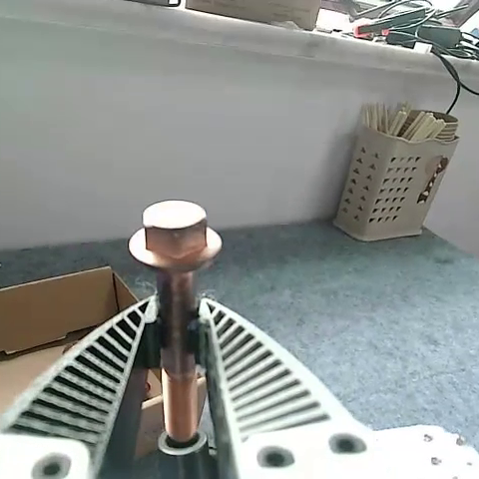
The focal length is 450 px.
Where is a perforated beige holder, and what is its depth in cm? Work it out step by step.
Position in the image: (395, 175)
Endpoints: (380, 239), (407, 141)
Size in pixels = √((407 − 380)² + (239 − 141)²) = 102 px
Actual size ≈ 15.2 cm
Depth = focal length × actual size ÷ size in pixels = 450 × 15.2 ÷ 102 = 67.1 cm
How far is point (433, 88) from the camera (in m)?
0.70
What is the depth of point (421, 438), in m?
0.15
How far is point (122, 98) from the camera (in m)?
0.49
